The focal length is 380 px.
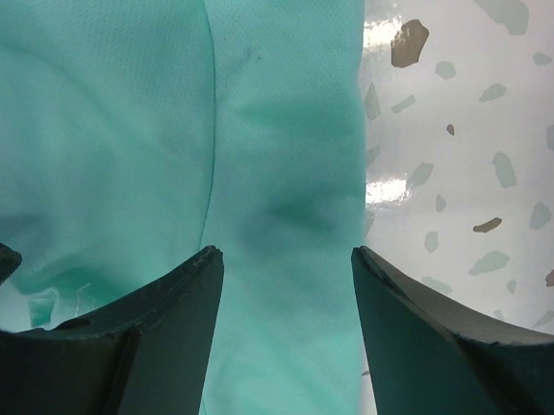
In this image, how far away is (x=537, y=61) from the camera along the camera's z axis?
156 millimetres

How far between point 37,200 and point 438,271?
7.43 inches

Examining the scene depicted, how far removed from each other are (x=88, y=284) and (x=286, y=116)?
116 millimetres

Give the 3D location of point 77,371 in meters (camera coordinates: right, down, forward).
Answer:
(-0.027, 0.022, 0.051)

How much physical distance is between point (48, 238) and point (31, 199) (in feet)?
0.059

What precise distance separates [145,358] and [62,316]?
129 mm

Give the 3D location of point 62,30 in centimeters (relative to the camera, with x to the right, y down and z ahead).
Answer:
(-7.3, -6.0, 12.9)

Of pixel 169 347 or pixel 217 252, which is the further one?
pixel 217 252

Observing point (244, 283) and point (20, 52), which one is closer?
point (20, 52)

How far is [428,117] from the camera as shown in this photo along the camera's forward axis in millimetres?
164

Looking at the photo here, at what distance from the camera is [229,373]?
0.202 metres

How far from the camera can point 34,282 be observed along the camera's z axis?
17.0 cm

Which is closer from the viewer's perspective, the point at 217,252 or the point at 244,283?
the point at 217,252

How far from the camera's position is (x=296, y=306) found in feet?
0.616

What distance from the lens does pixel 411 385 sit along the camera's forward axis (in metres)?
0.079

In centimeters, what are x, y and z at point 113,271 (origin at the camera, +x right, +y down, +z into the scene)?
(-7.3, 2.9, 17.2)

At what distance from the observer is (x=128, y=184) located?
16.1cm

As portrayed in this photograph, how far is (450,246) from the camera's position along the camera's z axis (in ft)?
0.613

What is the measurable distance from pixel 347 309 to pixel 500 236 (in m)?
0.085

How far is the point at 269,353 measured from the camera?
0.648 ft

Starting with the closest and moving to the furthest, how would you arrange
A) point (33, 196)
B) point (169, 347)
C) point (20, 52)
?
point (169, 347) < point (20, 52) < point (33, 196)

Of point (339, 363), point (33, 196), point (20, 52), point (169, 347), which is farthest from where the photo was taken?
point (339, 363)

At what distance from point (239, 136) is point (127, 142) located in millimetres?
45
